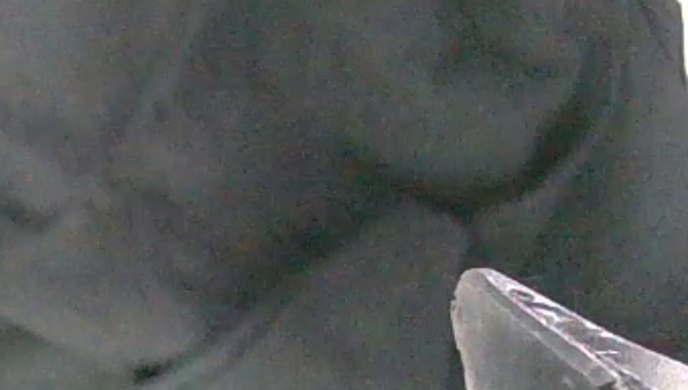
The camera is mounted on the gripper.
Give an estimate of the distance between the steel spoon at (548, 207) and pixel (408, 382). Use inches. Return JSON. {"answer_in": null}
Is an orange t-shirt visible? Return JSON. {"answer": false}
what is distance of the black t-shirt at (155, 94) to the camera
Use inches. Return JSON. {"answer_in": 11.0}
